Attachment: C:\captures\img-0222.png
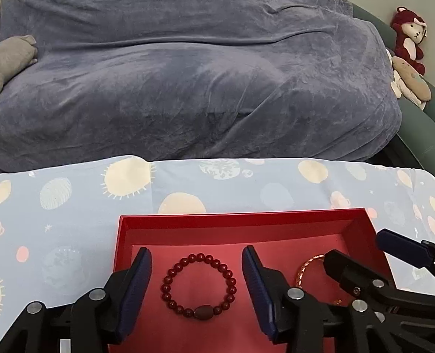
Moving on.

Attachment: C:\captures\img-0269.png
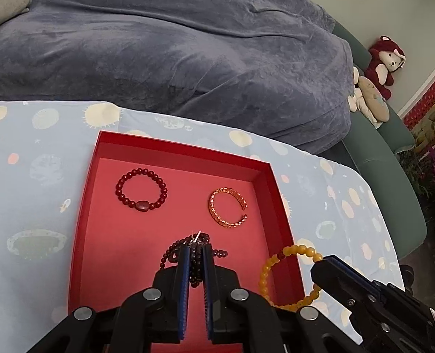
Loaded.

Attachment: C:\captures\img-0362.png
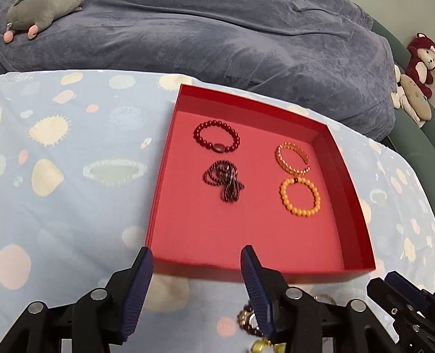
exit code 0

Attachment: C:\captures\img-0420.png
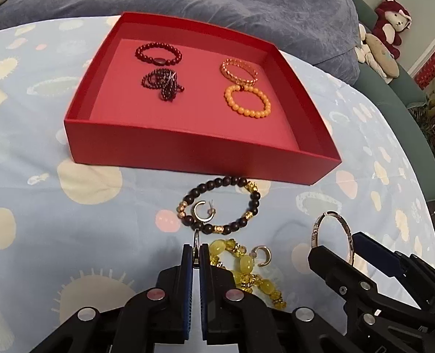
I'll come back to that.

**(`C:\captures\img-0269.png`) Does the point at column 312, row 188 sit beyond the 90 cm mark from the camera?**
no

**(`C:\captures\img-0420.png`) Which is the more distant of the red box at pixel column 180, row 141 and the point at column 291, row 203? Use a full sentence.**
In terms of distance to the camera, between the red box at pixel column 180, row 141 and the point at column 291, row 203 the larger belongs to the point at column 291, row 203.

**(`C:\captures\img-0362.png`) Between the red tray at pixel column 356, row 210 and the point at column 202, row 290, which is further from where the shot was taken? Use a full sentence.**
As for the point at column 202, row 290 and the red tray at pixel column 356, row 210, the farther away is the red tray at pixel column 356, row 210.

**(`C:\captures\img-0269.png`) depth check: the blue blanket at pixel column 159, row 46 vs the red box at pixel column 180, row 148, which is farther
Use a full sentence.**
Between the red box at pixel column 180, row 148 and the blue blanket at pixel column 159, row 46, the one that lies farther from the camera is the blue blanket.

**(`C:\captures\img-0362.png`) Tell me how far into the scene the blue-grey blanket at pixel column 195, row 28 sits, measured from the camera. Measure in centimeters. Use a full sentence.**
The z-distance from the camera to the blue-grey blanket at pixel column 195, row 28 is 74.8 cm.

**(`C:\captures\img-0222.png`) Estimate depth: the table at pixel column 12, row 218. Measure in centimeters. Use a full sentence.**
The estimated depth of the table at pixel column 12, row 218 from the camera is 18.3 cm.

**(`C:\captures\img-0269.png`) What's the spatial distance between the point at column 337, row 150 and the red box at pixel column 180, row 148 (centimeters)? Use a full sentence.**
Between the point at column 337, row 150 and the red box at pixel column 180, row 148, the distance is 114.5 cm.

